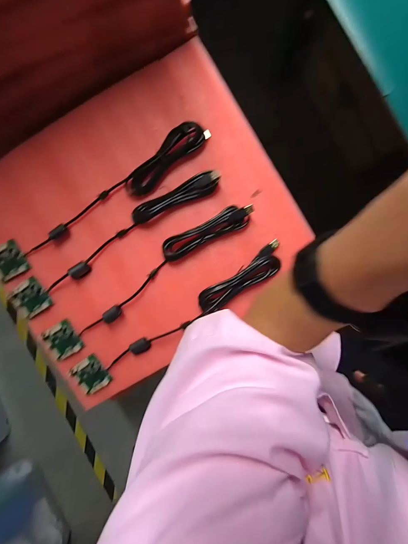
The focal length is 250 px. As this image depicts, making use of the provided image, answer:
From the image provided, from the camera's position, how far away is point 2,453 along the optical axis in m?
0.99

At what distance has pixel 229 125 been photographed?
15.57 inches

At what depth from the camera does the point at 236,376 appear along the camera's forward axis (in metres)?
0.18

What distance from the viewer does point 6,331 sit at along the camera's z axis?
1.05 m

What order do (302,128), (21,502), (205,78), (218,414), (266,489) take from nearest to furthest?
1. (266,489)
2. (218,414)
3. (205,78)
4. (302,128)
5. (21,502)

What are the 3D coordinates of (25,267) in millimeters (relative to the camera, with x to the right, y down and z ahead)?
(-302, -8, 424)

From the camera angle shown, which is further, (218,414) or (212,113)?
(212,113)

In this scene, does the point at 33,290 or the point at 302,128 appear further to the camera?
the point at 302,128

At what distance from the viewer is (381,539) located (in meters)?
0.15

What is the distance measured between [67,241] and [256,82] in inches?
34.65

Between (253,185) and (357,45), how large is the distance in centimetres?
20.0

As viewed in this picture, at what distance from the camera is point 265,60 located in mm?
811

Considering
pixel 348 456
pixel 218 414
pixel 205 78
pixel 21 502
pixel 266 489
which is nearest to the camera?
pixel 266 489

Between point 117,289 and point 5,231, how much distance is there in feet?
0.72

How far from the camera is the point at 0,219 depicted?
1.390ft

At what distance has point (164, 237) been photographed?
15.92 inches

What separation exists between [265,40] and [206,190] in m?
0.76

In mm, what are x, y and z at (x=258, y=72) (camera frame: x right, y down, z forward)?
(194, -710, 841)

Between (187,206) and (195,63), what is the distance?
229 millimetres

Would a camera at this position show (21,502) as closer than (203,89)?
No

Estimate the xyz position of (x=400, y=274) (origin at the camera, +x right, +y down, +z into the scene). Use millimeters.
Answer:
(88, 1, 107)

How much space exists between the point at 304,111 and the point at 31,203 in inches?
35.15

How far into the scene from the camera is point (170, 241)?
38.7 cm
